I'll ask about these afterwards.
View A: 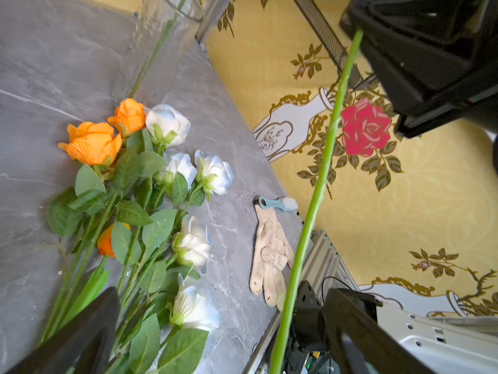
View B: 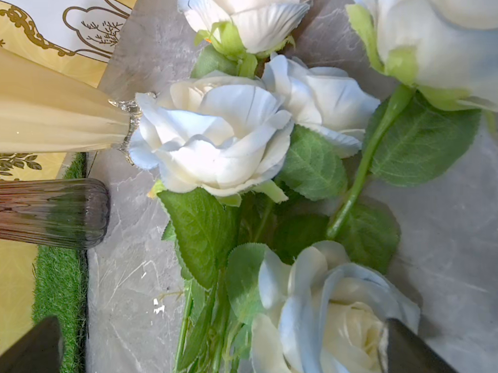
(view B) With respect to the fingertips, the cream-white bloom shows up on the right side of the frame.
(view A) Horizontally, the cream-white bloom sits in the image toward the left.
